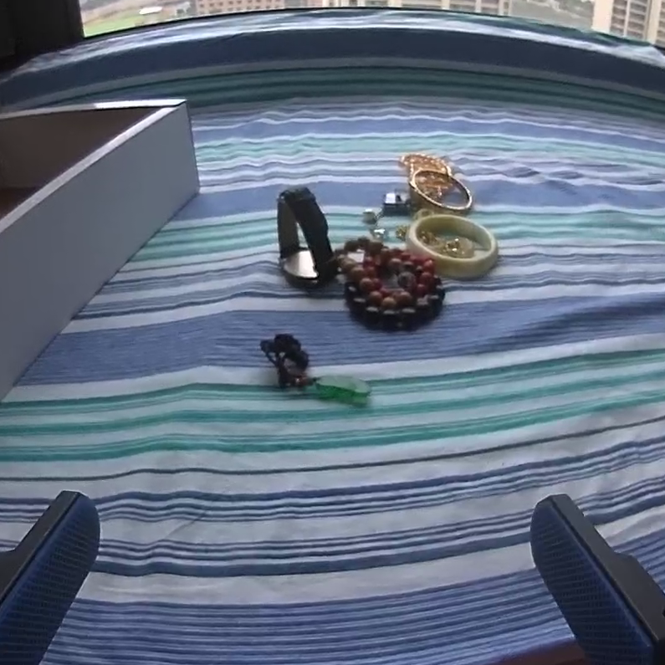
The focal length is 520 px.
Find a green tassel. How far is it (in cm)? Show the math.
Position in the image: (350, 391)
Edges: (311, 383), (368, 394)
Span in pixels = √((368 - 311)² + (394 - 383)²) = 58 px
Physical span ≈ 3.5 cm
Depth = focal length × physical span / span in pixels = 520 × 3.5 / 58 = 31.4 cm
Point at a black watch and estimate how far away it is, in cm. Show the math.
Position in the image: (309, 266)
Edges: (289, 189), (314, 287)
Span in pixels = √((314 - 289)² + (287 - 189)²) = 101 px
Physical span ≈ 7.6 cm
Depth = focal length × physical span / span in pixels = 520 × 7.6 / 101 = 39.1 cm
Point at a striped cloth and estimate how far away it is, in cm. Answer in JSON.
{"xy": [662, 345], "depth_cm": 32.7}
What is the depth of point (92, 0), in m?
0.71
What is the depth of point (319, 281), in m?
0.38
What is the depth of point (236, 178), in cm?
52.9
